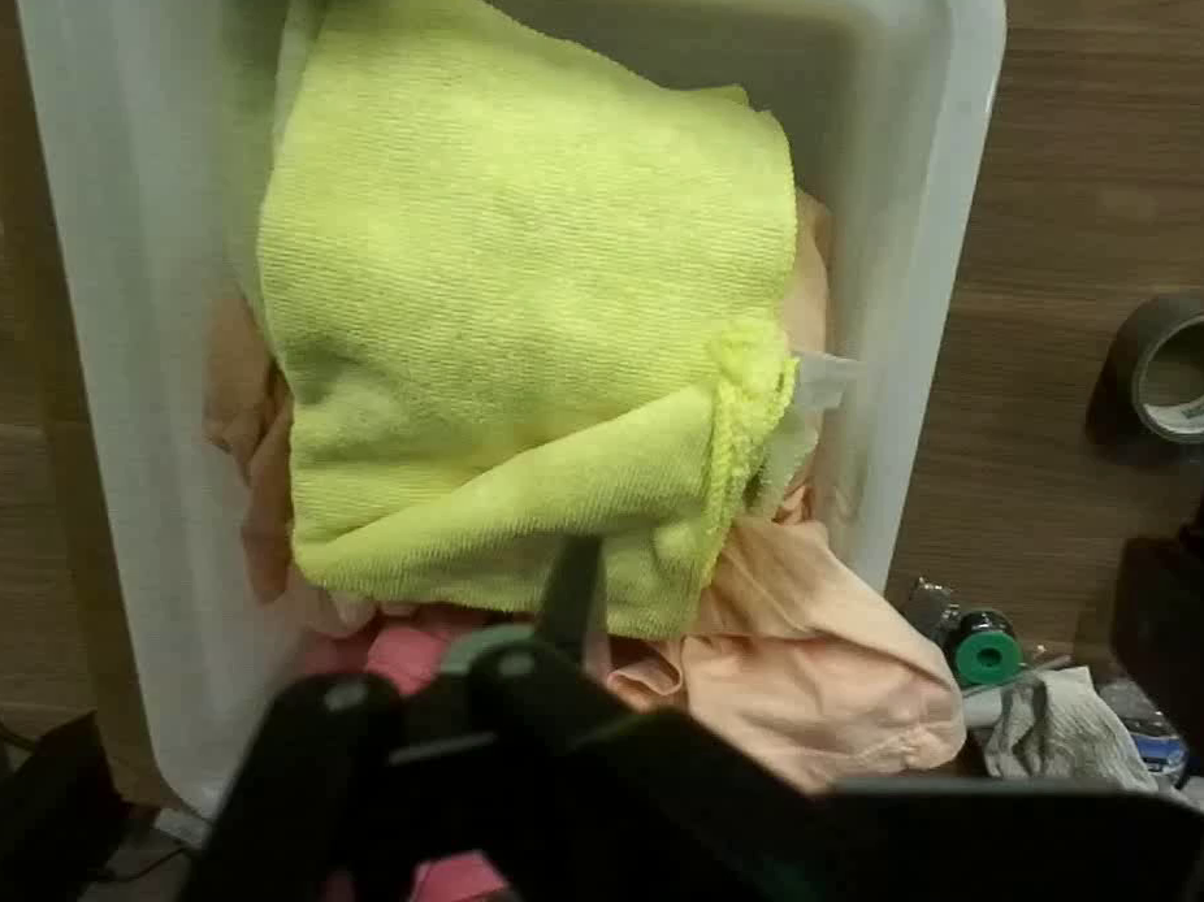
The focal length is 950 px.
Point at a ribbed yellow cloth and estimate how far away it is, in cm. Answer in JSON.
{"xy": [527, 224], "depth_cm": 28.8}
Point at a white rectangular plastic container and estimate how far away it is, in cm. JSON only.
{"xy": [862, 46], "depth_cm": 33.3}
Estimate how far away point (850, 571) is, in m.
0.315
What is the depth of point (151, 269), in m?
0.316
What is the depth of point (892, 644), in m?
0.306
